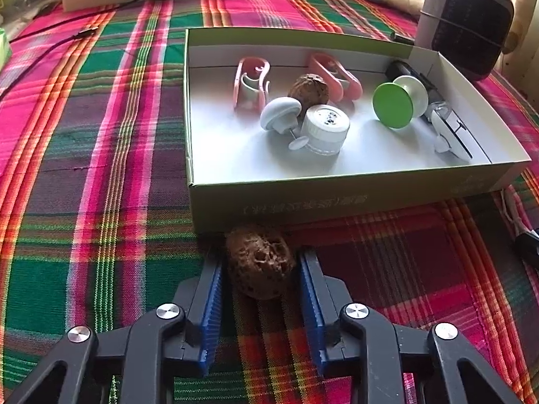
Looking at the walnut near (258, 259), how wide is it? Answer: 25mm
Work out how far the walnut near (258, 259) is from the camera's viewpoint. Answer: 105mm
